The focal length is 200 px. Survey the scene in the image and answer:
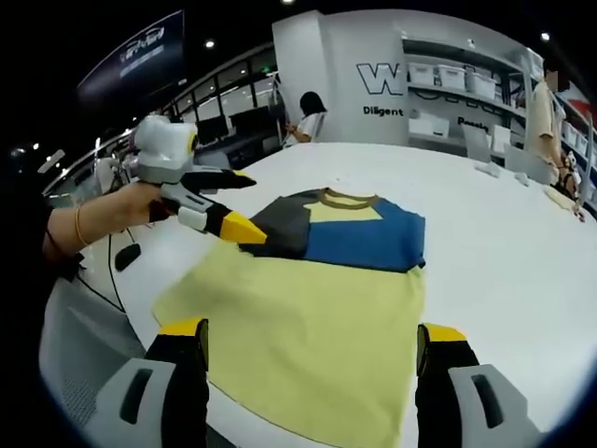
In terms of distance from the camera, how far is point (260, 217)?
41.2 cm

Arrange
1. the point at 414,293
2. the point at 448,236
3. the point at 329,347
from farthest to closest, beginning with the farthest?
the point at 448,236
the point at 414,293
the point at 329,347

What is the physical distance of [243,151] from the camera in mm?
2119

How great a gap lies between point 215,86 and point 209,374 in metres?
4.899

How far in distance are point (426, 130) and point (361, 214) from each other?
1.907m

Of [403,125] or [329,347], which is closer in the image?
[329,347]

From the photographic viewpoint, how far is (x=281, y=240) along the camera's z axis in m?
0.340

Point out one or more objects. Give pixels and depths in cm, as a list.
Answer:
- black sleeve [280,229]: 37.0 cm

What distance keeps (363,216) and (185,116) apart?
5775 mm

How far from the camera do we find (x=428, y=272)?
24.4 centimetres

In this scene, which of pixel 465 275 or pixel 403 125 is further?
pixel 403 125

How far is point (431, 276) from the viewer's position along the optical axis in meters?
0.237

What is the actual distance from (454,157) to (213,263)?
1.097 meters

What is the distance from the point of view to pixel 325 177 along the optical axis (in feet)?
1.922

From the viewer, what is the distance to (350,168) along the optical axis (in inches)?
25.05

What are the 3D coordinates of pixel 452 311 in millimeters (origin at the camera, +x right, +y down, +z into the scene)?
(180, 96, 185)

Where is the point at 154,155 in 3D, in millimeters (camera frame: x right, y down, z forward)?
(-170, -87, 155)

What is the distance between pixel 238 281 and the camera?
278 millimetres
